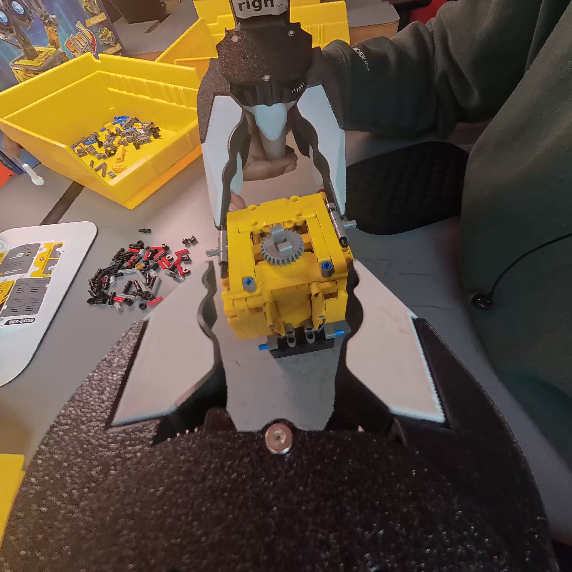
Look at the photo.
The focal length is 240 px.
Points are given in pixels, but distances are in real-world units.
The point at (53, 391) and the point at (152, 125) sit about 48.2 cm from each other.
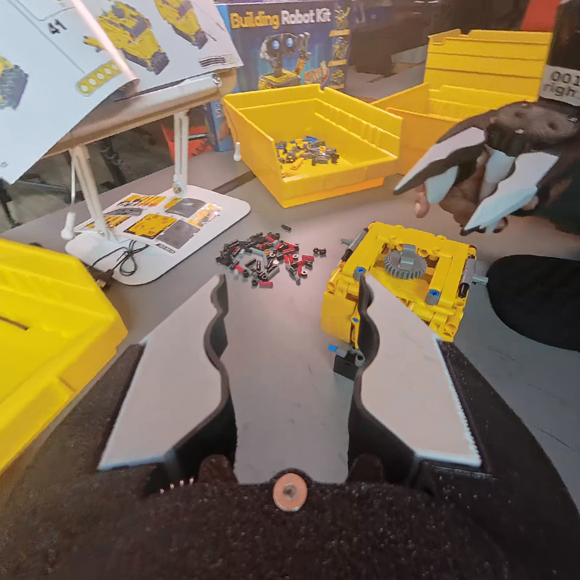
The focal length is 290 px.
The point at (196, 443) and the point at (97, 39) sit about 31.9 cm from each other.
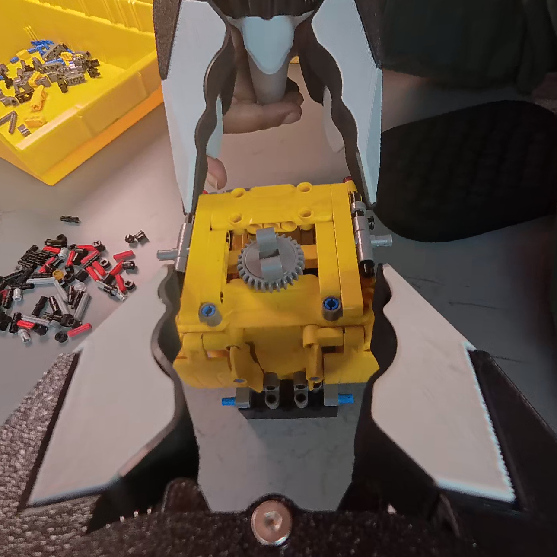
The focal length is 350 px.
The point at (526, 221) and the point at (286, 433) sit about 24.3 cm from each other.
